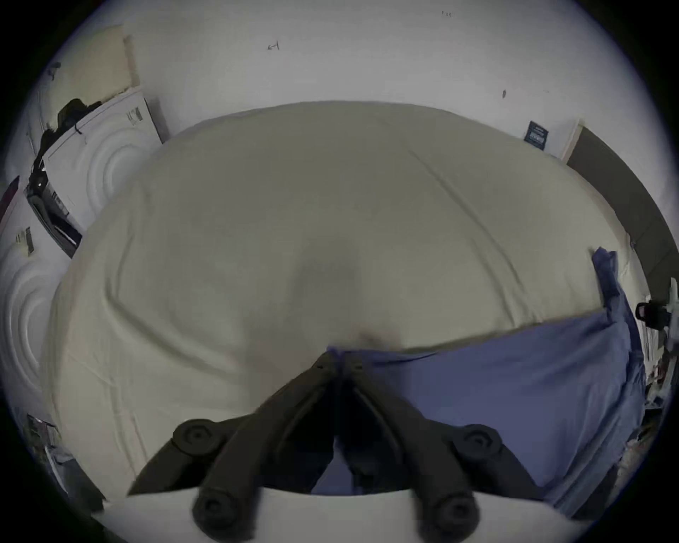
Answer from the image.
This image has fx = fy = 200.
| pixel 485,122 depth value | 23.6 inches |
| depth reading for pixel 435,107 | 23.9 inches |
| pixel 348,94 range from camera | 23.9 inches |
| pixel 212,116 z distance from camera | 24.6 inches |
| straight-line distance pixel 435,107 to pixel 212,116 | 39.8 inches |
